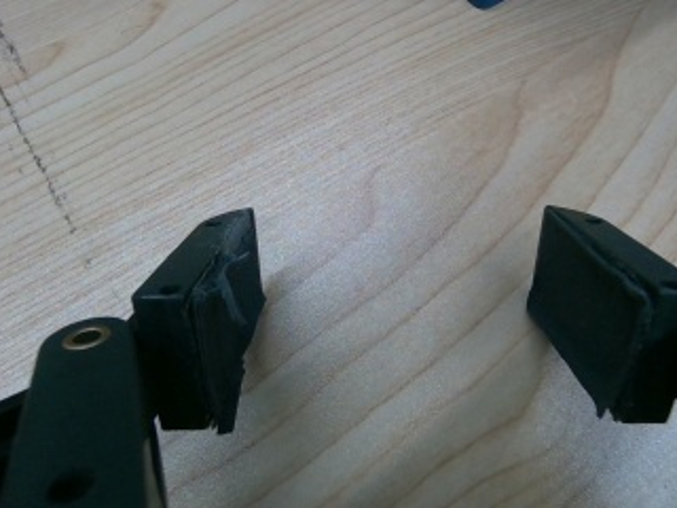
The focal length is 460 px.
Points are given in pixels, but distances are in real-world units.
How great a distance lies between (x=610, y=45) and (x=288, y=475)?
0.152 m

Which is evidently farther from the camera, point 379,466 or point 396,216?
point 396,216

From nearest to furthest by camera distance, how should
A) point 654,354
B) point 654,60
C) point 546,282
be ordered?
point 654,354 → point 546,282 → point 654,60

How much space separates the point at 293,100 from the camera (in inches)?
5.28

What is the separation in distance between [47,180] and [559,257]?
5.03 inches

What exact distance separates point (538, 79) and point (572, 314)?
0.084 meters

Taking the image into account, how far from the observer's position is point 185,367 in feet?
0.232

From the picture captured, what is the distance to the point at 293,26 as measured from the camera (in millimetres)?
148

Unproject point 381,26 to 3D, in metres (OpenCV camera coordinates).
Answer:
(0.014, -0.073, 0.146)

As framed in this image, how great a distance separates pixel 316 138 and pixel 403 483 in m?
0.088

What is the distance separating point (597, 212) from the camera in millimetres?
113

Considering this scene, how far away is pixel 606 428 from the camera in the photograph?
0.091m

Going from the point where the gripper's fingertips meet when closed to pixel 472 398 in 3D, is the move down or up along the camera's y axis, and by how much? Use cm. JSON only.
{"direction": "down", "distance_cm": 3.5}

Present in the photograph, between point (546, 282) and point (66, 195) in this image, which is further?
point (66, 195)

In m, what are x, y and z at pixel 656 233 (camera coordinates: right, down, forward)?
(0.080, -0.005, 0.109)

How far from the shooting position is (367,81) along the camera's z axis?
13.6 cm

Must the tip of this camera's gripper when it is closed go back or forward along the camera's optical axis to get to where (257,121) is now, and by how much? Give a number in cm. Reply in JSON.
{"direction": "forward", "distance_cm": 2.4}

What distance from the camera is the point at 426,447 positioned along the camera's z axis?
92 millimetres

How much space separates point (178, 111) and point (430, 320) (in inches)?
3.64

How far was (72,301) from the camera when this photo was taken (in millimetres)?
111

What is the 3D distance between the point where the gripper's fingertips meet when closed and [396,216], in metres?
0.010

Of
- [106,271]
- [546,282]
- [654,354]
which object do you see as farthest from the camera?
[106,271]

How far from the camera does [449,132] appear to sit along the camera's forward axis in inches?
4.97

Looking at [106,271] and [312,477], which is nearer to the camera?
[312,477]

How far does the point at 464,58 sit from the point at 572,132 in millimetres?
40

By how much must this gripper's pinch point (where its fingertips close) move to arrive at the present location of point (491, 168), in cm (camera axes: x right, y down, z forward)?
(2.9, -1.8, 1.3)

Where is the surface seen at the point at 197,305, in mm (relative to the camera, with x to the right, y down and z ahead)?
(-20, 8, 69)
